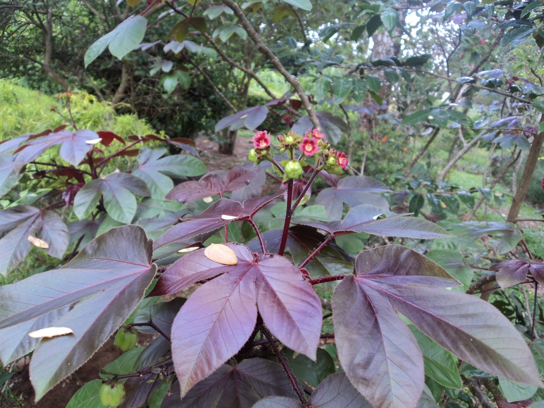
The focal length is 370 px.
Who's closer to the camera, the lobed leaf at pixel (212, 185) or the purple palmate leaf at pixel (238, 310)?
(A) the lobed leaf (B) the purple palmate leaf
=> (B)
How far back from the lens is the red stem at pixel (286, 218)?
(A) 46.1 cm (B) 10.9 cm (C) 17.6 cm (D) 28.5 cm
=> (D)
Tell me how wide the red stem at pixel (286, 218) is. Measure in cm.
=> 0.4 cm
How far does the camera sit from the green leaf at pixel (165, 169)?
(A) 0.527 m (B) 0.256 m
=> (A)
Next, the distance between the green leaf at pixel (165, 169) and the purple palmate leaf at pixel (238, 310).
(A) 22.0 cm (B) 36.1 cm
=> (B)
